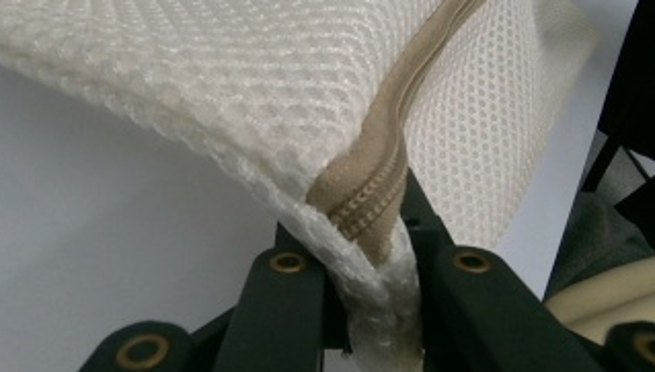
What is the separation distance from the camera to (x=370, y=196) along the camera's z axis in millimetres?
76

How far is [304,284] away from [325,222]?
11mm

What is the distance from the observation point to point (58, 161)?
4.00 inches

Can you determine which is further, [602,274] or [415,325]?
[602,274]

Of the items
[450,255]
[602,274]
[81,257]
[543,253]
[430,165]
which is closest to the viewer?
[450,255]

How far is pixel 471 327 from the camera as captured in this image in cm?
5.7

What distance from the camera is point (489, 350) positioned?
0.173 feet

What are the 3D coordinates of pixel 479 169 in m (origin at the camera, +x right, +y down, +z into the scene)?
(0.048, -0.005, 0.142)

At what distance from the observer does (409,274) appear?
7.4cm

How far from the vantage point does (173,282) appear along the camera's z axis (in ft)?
0.334

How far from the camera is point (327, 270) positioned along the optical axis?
0.074 metres

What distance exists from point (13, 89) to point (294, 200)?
0.081 m

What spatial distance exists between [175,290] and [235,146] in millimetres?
46

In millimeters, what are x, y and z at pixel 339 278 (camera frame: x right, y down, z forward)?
(2, 15, 73)

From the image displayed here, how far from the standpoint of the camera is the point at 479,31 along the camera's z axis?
0.526 ft

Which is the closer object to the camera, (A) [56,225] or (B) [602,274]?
(A) [56,225]

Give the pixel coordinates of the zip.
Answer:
(405, 95)
